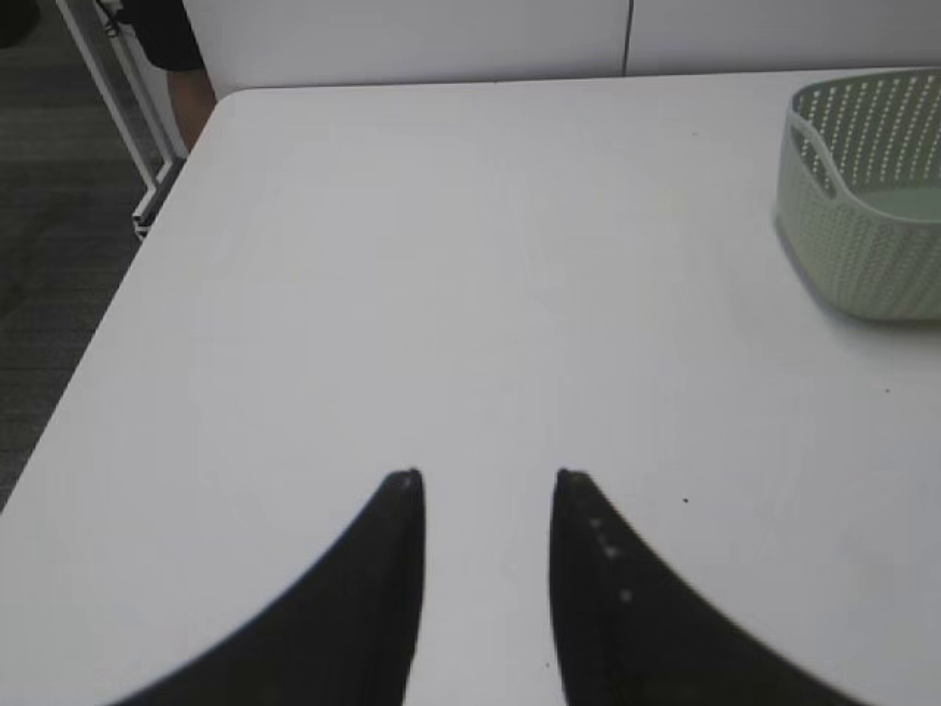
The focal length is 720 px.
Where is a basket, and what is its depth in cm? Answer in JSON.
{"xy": [868, 265], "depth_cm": 40.1}
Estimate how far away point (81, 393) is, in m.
0.454
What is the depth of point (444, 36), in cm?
65.0
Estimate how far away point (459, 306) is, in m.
0.478
